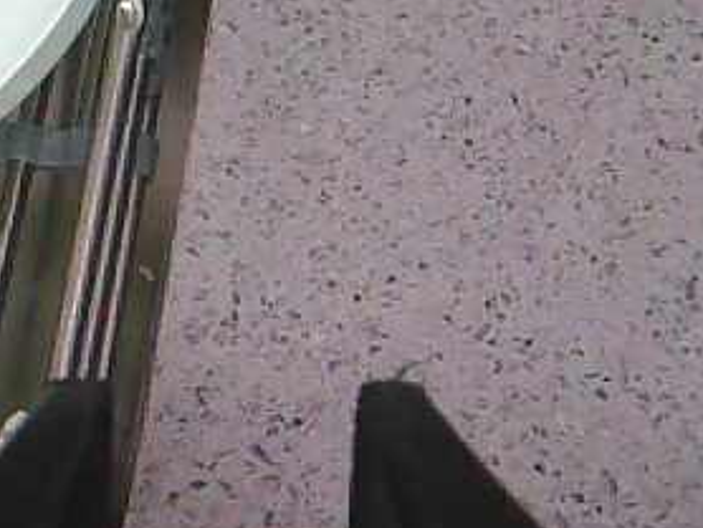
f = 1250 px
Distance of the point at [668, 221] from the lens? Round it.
~31 centimetres

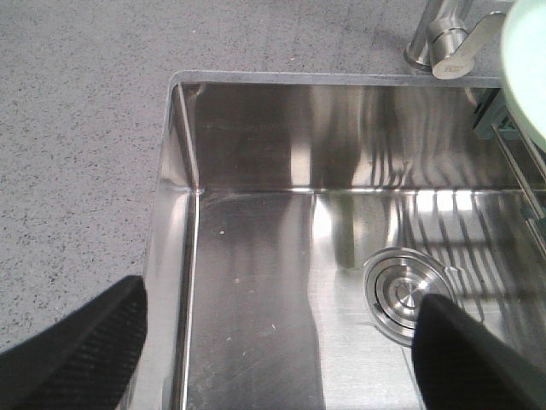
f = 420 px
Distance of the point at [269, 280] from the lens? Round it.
~54 centimetres

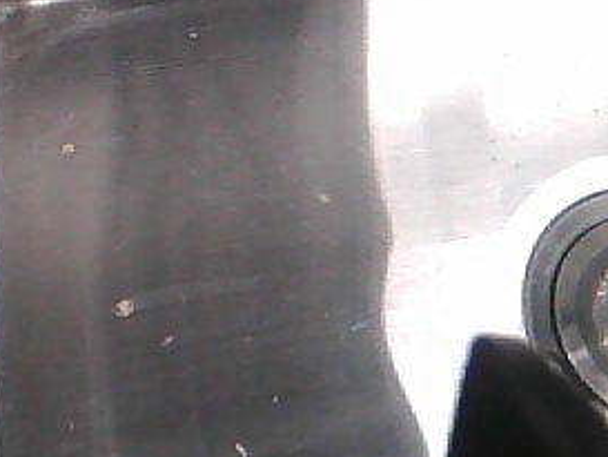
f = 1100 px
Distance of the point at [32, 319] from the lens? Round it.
~42 centimetres

